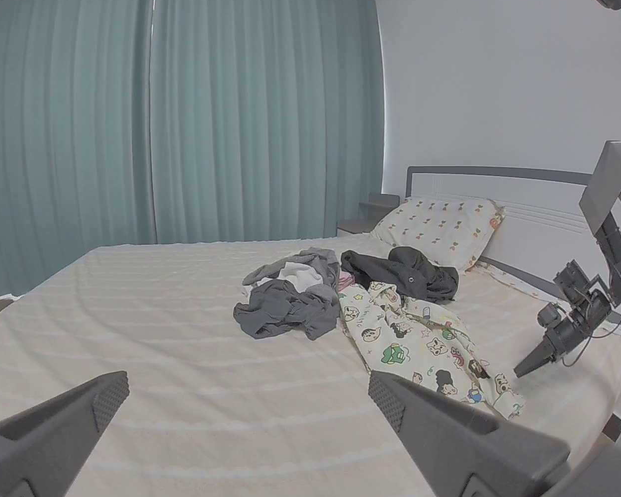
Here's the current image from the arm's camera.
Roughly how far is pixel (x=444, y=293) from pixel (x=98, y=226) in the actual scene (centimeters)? Close to 180.8 centimeters.
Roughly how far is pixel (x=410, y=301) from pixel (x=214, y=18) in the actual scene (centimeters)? Close to 190.9 centimeters.
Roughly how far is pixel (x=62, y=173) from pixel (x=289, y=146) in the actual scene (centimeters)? Close to 150.9 centimeters.
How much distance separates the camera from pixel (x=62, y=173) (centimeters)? Pixel (x=62, y=173) sits about 108.8 centimeters away.
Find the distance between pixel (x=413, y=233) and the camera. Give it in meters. Somewhere near 1.337 meters.
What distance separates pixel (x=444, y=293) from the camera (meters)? About 0.741 meters from the camera.
